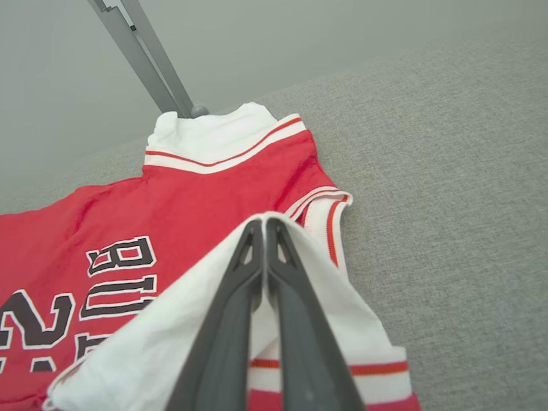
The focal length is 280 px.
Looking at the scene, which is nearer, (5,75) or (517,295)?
(517,295)

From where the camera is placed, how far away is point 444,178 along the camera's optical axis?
0.193m

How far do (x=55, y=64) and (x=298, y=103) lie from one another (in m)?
0.540

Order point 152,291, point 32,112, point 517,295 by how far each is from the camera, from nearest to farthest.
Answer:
point 517,295, point 152,291, point 32,112

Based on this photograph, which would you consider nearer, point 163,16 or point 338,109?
point 338,109

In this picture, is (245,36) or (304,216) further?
(245,36)

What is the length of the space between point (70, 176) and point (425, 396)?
391 mm

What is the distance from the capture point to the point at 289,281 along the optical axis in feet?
0.244

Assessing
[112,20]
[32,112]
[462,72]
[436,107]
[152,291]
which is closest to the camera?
[152,291]

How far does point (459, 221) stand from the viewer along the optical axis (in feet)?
0.567

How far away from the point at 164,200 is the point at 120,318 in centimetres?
9.2

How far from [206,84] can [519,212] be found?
57.6 cm

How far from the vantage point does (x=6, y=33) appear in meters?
0.466

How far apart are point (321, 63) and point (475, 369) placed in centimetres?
58.6

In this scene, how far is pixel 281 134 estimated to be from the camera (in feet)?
0.737

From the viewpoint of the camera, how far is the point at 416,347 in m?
0.140

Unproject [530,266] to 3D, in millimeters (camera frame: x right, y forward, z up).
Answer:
(131, 150, -31)

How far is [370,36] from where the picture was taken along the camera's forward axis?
1.837ft

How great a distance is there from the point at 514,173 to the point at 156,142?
0.899 ft

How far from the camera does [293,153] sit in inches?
8.43

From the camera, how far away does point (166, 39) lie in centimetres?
52.0

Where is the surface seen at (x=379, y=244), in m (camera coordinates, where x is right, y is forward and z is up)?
(0.064, 0.175, -0.024)

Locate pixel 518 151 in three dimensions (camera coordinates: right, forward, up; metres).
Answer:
(0.162, 0.194, 0.036)
